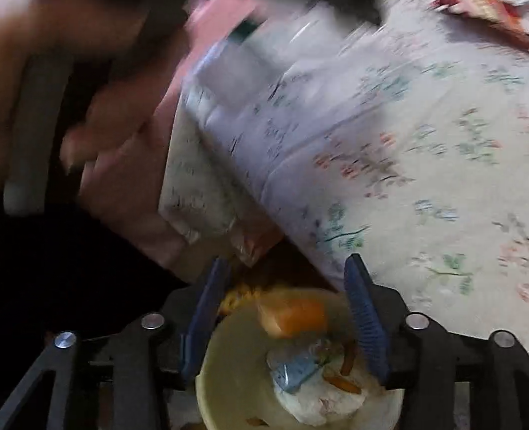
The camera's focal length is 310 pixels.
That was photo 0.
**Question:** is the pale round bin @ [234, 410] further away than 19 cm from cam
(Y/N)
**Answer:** Y

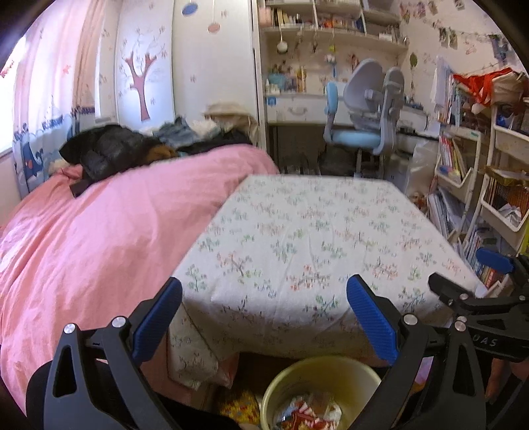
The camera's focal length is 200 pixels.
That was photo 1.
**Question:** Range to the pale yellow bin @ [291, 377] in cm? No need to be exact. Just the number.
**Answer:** 30

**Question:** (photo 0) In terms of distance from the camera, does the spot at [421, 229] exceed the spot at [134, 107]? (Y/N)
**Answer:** Y

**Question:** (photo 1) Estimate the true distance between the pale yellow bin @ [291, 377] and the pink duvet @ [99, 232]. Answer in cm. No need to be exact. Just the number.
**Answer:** 45

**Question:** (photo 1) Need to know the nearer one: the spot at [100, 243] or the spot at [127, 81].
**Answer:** spot at [100, 243]

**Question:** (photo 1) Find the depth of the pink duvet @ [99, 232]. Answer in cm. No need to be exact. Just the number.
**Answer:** 29

